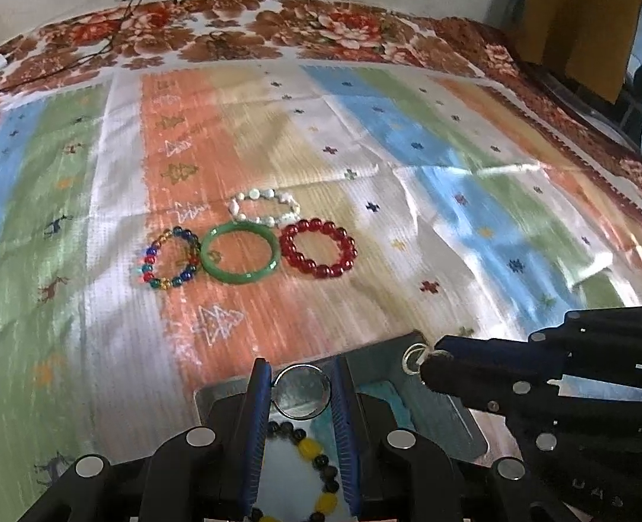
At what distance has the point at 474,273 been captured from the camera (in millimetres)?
349

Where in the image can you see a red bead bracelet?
(319, 249)

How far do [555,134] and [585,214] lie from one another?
0.382 m

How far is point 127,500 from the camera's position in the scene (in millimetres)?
56

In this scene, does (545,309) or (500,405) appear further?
(545,309)

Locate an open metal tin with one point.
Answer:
(457,413)

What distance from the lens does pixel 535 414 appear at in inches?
3.89

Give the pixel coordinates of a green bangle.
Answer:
[238, 260]

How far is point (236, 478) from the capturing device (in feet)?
0.213

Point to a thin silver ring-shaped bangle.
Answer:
(301, 392)

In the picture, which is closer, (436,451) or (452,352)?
(436,451)

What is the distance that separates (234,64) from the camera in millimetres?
633

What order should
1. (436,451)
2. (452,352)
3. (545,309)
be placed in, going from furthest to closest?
(545,309)
(452,352)
(436,451)

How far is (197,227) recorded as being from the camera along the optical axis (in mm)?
334

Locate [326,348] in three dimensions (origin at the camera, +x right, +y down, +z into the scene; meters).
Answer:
(0.005, 0.066, 0.271)

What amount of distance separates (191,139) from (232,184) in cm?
11.7

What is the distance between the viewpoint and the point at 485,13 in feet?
3.489

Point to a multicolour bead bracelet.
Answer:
(169, 258)

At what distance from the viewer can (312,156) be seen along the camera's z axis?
436mm

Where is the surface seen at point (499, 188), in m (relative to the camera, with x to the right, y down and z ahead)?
(0.261, -0.107, 0.482)

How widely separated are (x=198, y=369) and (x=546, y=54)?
132.0 centimetres

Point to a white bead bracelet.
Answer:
[264, 207]

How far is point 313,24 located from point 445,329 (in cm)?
87.2
